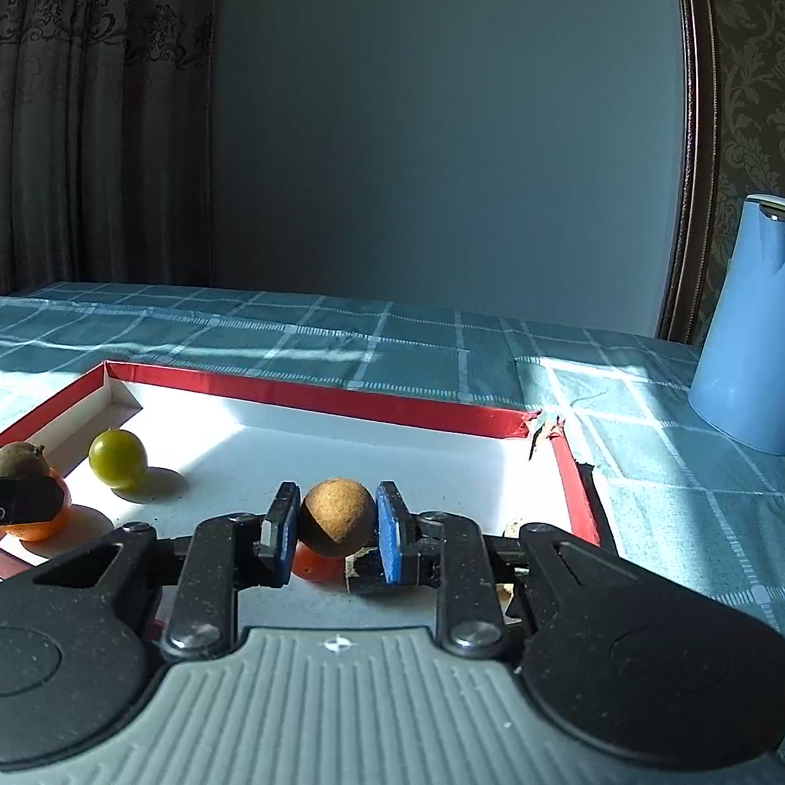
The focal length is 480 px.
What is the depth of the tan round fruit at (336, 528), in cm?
13.4
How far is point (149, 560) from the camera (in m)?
0.080
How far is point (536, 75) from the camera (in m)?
0.839
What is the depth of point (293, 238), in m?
1.259
